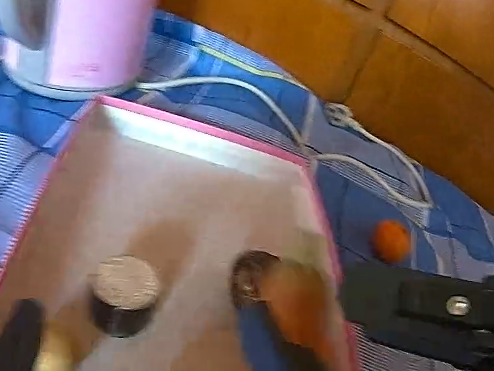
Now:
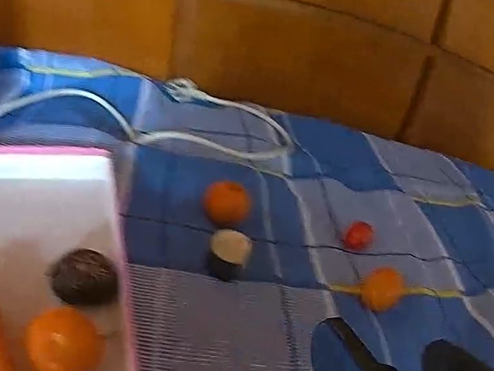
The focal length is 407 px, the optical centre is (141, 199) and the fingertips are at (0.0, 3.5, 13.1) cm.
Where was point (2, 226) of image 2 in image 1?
[186, 206]
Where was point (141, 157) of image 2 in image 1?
[319, 172]
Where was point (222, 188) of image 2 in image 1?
[395, 226]
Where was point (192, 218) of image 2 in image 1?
[362, 248]
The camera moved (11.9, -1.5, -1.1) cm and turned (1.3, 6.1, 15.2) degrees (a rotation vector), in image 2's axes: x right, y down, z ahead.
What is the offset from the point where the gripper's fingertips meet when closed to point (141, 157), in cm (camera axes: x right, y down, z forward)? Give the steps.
Match in image 1: (319, 172)
Lens distortion: too large to triangulate
Depth ≈ 38.3 cm
Right of the camera = (x - centre x) * depth / focal length = (141 - 141) * 38.3 / 407 = 0.0 cm
Down from the camera = (y - centre y) * depth / focal length = (157 - 199) * 38.3 / 407 = -4.0 cm
Offset = (right, down, depth) - fingertips = (0.0, -4.0, 38.3) - (0.0, 3.5, 13.1) = (0.0, -7.5, 25.2) cm
Would the fingertips close on that exact spot? no
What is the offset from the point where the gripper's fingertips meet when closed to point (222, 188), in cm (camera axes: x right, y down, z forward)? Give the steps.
Match in image 1: (395, 226)
Lens distortion: too large to triangulate
Depth ≈ 33.7 cm
Right of the camera = (x - centre x) * depth / focal length = (222 - 141) * 33.7 / 407 = 6.7 cm
Down from the camera = (y - centre y) * depth / focal length = (188 - 199) * 33.7 / 407 = -0.9 cm
Offset = (right, down, depth) - fingertips = (6.7, -0.9, 33.7) - (0.0, 3.5, 13.1) = (6.7, -4.4, 20.6) cm
Would the fingertips close on that exact spot? no
